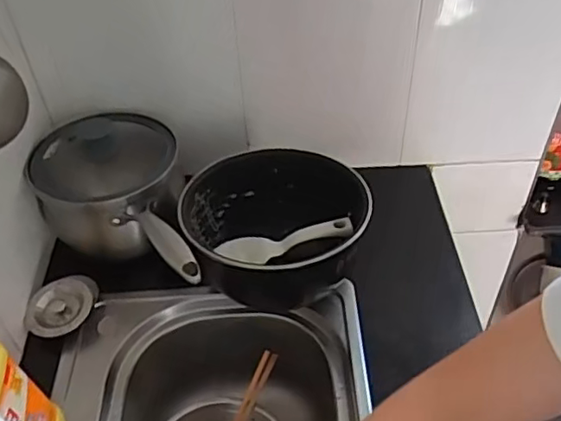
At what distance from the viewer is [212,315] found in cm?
78.4

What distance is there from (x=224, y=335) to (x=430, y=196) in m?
0.430

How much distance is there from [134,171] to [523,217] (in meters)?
0.699

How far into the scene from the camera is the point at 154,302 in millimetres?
783

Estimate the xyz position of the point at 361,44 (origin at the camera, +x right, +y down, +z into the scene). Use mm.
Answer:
(163, -326, 1174)

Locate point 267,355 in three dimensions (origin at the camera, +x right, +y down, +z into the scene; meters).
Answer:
(-0.017, 0.198, 0.782)

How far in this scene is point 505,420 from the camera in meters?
0.343

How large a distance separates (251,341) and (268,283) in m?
0.193

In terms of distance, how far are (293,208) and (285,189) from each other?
0.106ft

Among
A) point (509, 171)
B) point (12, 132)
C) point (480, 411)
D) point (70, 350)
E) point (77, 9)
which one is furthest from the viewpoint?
point (509, 171)

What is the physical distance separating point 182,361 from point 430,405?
0.577 meters

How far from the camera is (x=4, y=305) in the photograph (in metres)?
0.724

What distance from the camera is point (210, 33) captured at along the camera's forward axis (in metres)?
0.873

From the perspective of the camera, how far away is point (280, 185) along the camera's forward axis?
0.845 metres

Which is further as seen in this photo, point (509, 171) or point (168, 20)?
point (509, 171)

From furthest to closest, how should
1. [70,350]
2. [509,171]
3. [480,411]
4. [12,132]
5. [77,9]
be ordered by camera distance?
1. [509,171]
2. [77,9]
3. [70,350]
4. [12,132]
5. [480,411]

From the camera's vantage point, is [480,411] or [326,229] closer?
[480,411]

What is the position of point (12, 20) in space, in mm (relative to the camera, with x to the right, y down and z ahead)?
(-330, -233, 766)

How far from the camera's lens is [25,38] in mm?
790

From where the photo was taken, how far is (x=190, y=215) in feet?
2.565

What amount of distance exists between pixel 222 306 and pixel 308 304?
0.123m

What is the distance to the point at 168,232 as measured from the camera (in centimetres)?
66.2
